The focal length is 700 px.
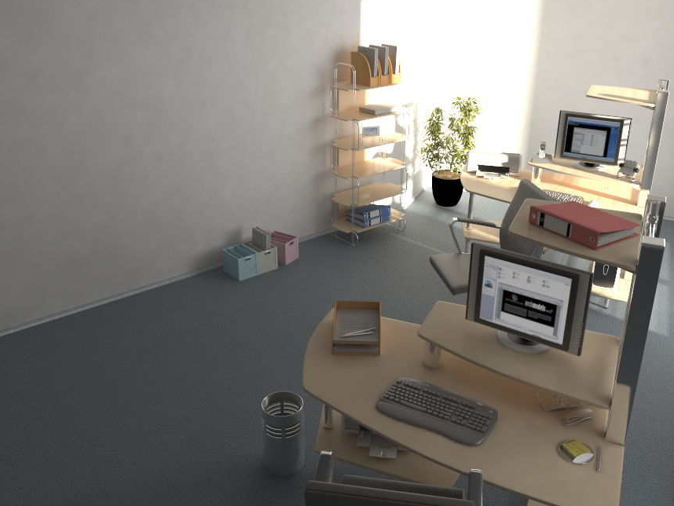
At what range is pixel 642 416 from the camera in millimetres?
3983

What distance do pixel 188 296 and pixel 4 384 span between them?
4.71 feet

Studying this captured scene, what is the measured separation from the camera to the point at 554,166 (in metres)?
5.36

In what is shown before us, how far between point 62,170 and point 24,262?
2.20ft

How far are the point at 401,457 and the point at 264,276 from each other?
8.58 ft

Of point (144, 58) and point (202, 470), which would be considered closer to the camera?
point (202, 470)

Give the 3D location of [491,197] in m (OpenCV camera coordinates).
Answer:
(1.16, -0.41, 5.18)

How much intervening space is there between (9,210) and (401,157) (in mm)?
3218

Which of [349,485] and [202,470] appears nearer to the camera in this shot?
[349,485]

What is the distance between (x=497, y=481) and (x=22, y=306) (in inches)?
143

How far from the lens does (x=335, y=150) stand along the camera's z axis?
6187mm

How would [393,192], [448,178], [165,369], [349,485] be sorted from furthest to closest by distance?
1. [448,178]
2. [393,192]
3. [165,369]
4. [349,485]

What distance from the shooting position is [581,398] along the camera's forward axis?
8.77ft

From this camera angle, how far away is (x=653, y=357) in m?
4.53

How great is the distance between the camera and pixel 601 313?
5053 millimetres

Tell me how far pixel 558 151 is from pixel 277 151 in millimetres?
2253

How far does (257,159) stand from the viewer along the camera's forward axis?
5.68 metres

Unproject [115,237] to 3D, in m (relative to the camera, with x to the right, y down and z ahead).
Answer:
(-1.62, -0.11, 5.12)

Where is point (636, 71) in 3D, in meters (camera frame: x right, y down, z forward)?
(2.78, -1.68, 6.36)

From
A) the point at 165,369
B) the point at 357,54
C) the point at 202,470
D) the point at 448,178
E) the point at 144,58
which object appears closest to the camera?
the point at 202,470

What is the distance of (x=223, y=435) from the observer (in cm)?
385

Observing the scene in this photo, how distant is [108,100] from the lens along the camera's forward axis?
4.75 m
